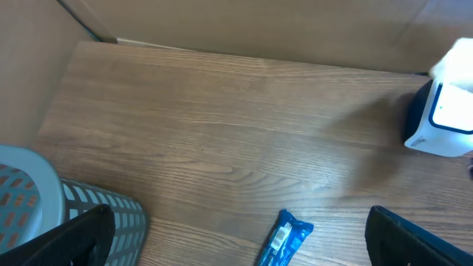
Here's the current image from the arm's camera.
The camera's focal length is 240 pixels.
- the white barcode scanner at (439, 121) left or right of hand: right
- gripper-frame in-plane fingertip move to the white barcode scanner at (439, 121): right 33 cm / down 8 cm
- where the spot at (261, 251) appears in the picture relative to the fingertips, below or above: below
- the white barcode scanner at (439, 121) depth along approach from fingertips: 29 cm
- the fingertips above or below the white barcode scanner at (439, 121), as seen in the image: below
